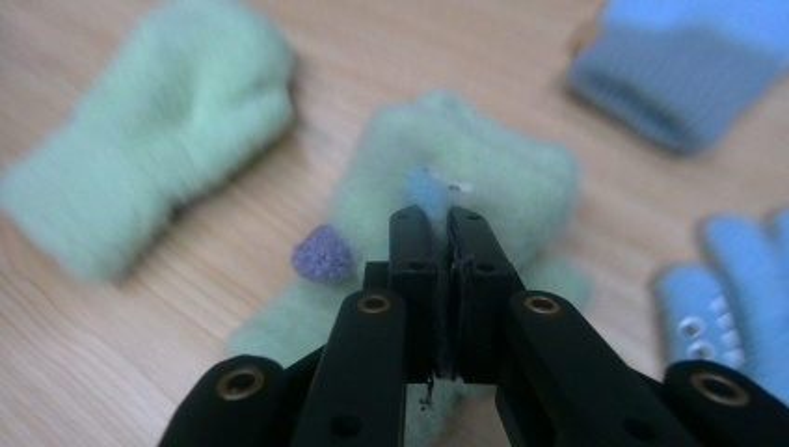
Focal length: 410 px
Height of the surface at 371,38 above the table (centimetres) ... 0.0
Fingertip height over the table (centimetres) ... 2.5
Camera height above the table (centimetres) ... 12.9
